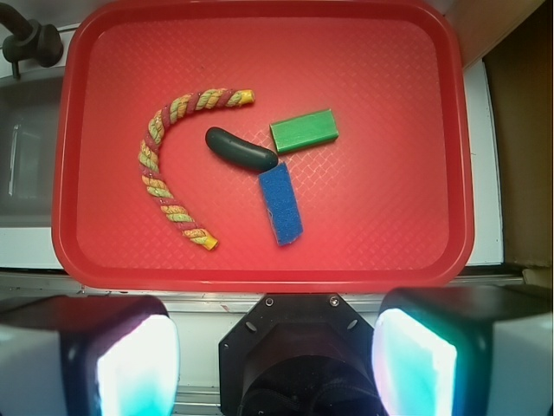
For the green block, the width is 30 millimeters.
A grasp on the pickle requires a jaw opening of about 24 millimeters.
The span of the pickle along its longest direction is 70 millimeters.
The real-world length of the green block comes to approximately 60 millimeters.
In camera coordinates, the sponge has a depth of 259 millimeters.
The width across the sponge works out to 27 millimeters.
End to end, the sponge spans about 69 millimeters.
